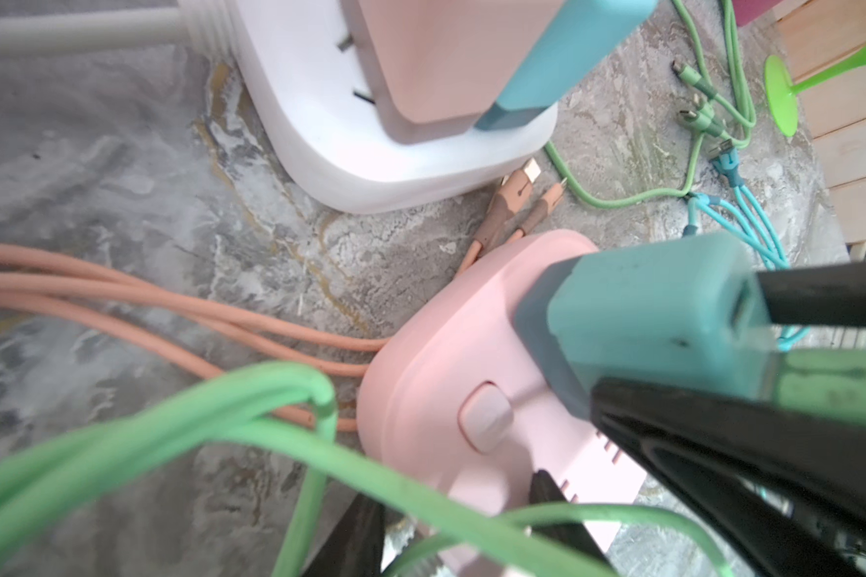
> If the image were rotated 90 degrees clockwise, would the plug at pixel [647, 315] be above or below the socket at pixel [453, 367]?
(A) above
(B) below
B
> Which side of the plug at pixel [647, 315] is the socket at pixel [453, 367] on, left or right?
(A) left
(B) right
A
